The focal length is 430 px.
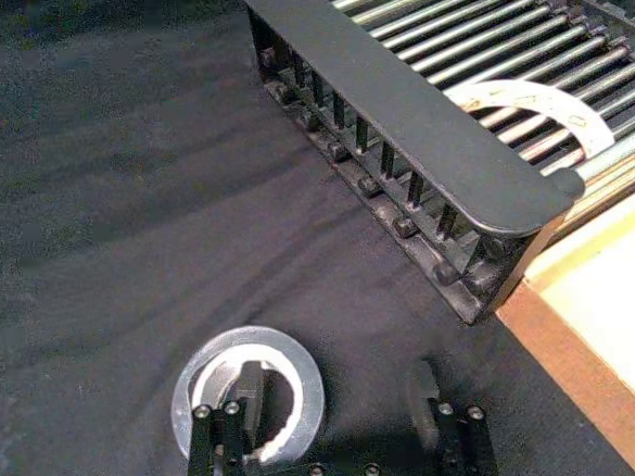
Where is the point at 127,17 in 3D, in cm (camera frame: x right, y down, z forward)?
(-16.7, -19.3, 37.8)

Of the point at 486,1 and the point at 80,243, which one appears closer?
the point at 80,243

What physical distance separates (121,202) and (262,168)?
0.087 metres

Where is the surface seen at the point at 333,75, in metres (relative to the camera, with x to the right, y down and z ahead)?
(0.006, -0.064, 0.170)

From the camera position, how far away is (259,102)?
297 mm

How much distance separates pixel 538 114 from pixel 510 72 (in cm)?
4.9

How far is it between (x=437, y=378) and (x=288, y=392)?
6.5cm

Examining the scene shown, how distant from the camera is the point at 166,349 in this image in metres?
0.202

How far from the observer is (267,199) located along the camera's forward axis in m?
0.248

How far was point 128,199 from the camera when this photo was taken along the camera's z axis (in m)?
0.257

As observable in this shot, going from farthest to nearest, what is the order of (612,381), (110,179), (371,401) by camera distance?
1. (110,179)
2. (371,401)
3. (612,381)

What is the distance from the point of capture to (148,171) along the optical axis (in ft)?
0.883

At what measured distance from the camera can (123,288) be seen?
22.3cm

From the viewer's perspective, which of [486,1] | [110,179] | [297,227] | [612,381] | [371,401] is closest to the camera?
[612,381]

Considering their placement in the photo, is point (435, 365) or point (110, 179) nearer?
point (435, 365)

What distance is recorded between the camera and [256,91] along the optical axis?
0.997 ft

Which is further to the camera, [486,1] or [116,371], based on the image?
[486,1]

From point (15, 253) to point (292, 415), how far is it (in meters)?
0.191

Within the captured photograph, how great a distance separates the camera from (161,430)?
0.181 m

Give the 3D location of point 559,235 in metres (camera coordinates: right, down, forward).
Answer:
(0.097, -0.001, 0.170)

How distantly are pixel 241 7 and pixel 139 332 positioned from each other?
296 mm

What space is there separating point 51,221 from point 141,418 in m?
0.139

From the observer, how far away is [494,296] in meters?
0.170
